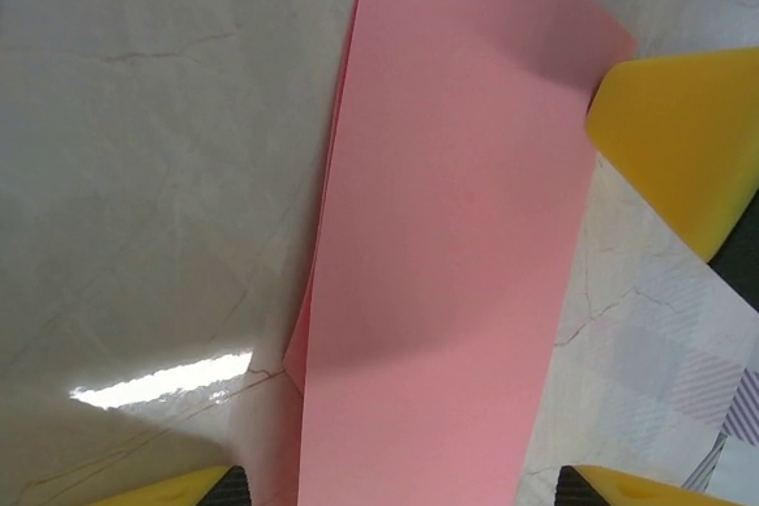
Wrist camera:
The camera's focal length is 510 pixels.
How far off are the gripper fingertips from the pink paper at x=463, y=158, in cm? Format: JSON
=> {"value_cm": 6.8}
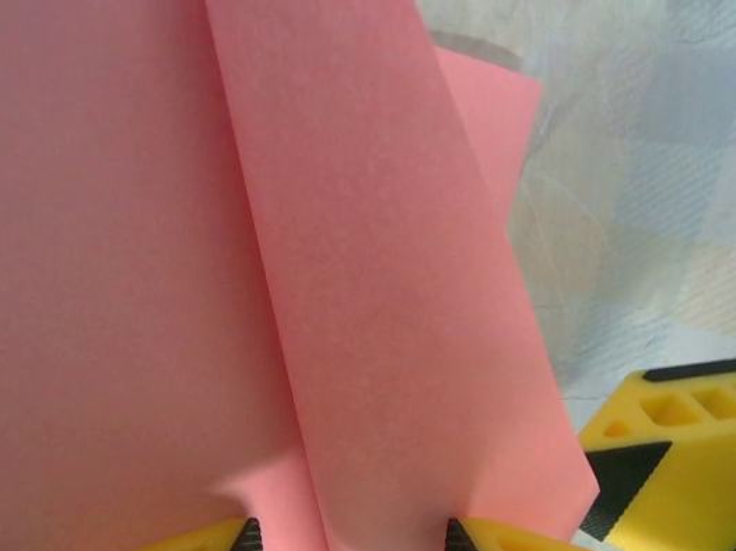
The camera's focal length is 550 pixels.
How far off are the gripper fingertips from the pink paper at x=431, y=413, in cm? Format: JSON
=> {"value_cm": 2.7}
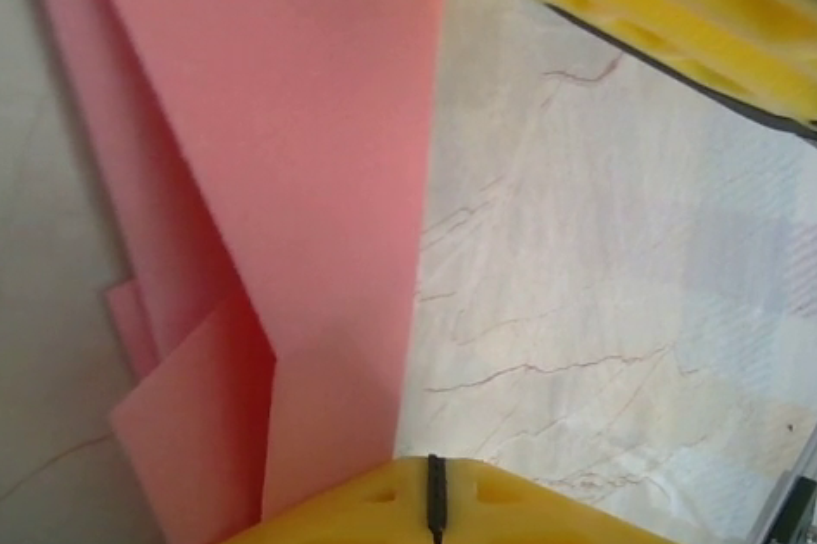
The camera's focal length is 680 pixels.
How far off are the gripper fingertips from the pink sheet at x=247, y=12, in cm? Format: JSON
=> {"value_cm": 6.6}
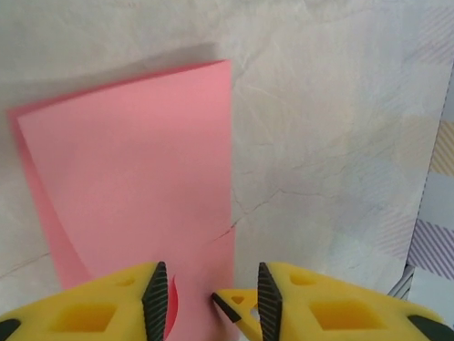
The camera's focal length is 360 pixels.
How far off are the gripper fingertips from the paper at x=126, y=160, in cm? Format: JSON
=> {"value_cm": 6.9}
